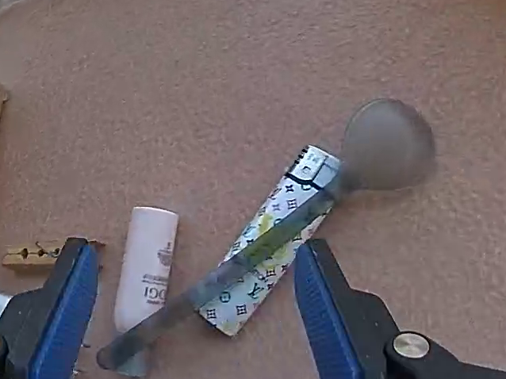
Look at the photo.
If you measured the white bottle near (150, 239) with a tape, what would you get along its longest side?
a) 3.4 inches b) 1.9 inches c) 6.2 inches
b) 1.9 inches
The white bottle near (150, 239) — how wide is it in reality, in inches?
0.8 inches
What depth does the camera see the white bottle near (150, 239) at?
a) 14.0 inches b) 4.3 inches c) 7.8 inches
c) 7.8 inches
